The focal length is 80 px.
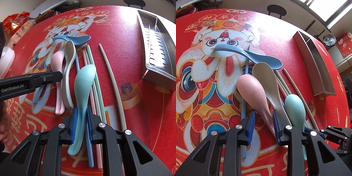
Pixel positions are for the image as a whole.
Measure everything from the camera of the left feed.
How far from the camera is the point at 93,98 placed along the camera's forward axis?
0.130m

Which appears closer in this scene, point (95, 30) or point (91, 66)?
point (91, 66)

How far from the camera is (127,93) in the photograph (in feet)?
0.403

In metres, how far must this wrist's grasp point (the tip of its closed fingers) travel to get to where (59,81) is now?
0.067

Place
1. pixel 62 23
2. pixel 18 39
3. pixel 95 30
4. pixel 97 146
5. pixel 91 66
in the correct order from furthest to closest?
pixel 18 39 > pixel 62 23 > pixel 95 30 > pixel 91 66 > pixel 97 146

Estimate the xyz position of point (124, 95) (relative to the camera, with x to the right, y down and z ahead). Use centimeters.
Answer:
(5.8, 1.1, 12.3)

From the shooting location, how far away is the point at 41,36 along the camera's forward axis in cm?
28.3

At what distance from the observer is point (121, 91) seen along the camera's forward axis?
12.6 cm

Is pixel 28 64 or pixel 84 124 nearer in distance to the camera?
pixel 84 124

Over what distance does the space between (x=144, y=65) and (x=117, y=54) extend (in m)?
0.059

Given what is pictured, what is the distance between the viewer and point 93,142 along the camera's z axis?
0.065 metres

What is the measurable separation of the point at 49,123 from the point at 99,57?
160 millimetres

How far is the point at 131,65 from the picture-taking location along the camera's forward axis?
13.7 centimetres

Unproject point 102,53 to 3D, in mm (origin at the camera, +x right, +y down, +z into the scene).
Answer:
(31, -68, 156)

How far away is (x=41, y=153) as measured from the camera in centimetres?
4.9

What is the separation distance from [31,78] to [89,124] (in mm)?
83

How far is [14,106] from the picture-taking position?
0.180m

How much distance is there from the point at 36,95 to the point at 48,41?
0.658 feet

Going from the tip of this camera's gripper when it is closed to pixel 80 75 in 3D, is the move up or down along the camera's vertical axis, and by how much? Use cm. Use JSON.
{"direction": "up", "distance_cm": 5.9}

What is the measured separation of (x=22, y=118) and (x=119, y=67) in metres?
0.251

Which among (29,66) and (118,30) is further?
(29,66)

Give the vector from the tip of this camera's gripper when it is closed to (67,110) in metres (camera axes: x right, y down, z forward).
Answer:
(-0.026, -0.001, 0.009)

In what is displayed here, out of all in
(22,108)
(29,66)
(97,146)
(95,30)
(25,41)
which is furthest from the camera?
(25,41)

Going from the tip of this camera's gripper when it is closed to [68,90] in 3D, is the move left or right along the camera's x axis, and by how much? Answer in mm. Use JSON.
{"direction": "left", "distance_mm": 22}

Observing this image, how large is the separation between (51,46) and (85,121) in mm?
235

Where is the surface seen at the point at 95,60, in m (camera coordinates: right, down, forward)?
(0.015, -0.055, 0.160)

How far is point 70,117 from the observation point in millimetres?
94
